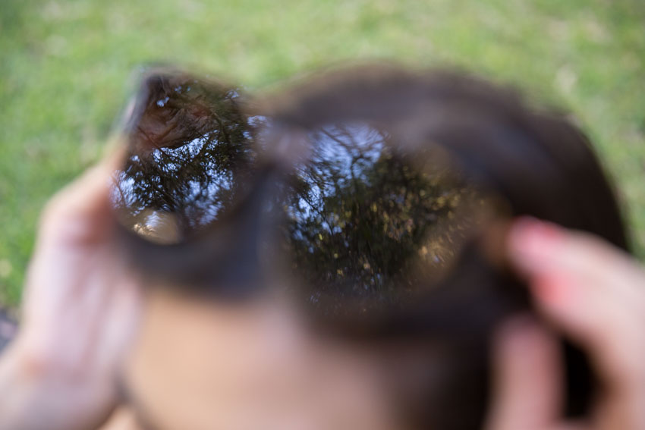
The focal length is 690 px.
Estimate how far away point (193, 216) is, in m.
0.207
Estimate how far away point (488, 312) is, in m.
0.215
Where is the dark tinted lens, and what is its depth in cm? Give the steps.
Pixel: (375, 218)
Edges: (291, 253), (464, 182)
Span in the image = √((464 − 291)² + (253 − 182)²) = 187 px
Actual span ≈ 5.5 cm
Distance from the camera = focal length × actual span ÷ span in the image = 690 × 5.5 ÷ 187 = 20.3 cm
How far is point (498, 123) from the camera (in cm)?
23.4
